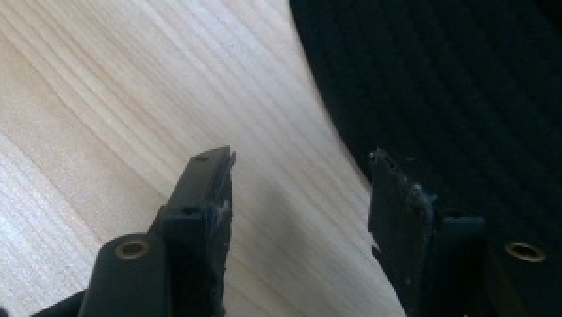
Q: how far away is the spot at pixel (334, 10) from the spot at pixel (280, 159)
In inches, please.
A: About 2.3 inches.
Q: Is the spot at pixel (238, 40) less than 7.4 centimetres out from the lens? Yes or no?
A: No.
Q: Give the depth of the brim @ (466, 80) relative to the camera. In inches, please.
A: About 5.5 inches.
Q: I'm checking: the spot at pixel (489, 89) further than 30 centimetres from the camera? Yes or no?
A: No.
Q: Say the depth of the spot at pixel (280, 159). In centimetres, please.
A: About 14.1 centimetres.
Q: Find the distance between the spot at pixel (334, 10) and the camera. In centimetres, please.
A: About 15.0 centimetres.
